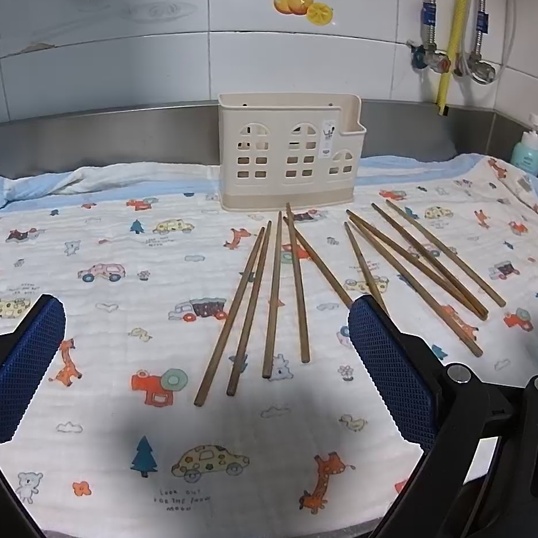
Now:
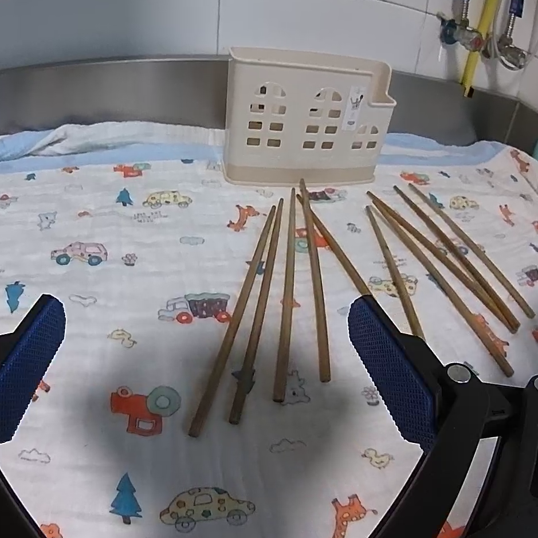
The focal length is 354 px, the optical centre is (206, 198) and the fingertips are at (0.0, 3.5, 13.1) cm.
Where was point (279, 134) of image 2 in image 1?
[264, 167]
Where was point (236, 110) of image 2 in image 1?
[227, 148]
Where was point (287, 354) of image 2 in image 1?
[274, 342]
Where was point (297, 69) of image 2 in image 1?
[275, 110]
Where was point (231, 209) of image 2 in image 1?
[227, 232]
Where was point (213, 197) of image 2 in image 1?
[212, 223]
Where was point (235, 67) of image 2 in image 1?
[223, 112]
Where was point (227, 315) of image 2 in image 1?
[224, 314]
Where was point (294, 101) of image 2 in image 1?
[275, 137]
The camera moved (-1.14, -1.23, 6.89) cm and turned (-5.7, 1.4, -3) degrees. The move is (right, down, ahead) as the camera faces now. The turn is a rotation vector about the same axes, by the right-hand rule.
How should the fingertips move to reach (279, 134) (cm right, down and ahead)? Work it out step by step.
Match in image 1: (264, 167)
Lens distortion: small
Without the rotation = (264, 167) rotated by (5.7, -1.4, 3) degrees = (258, 134)
Disparity in x = 258 − 279 = -21 px
Pixels from centre = 258 − 206 = 52 px
Depth = (focal length × move right − pixels from centre × move ahead) / disparity = (354 × (-1.14) − 52 × 6.89) / (-21) = (-403.56 − 358.28) / (-21) = -761.84 / (-21) = 36.3 cm
Right of the camera ≈ 7.7 cm
Down from the camera ≈ -6.7 cm
From the fingertips = (right, down, depth) − fingertips = (7.7, -6.7, 36.3) − (0.0, 3.5, 13.1) = (7.7, -10.2, 23.2) cm
If I closed now, would that point be between the fingertips? no
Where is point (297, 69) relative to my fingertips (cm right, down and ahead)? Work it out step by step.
Match in image 1: (275, 110)
Lens distortion: too large to triangulate
Depth ≈ 31.7 cm
Right of the camera ≈ 8.8 cm
Down from the camera ≈ -12.4 cm
From the fingertips = (right, down, depth) − fingertips = (8.8, -12.4, 31.7) − (0.0, 3.5, 13.1) = (8.8, -15.9, 18.6) cm
If I closed now, would that point be between the fingertips? no
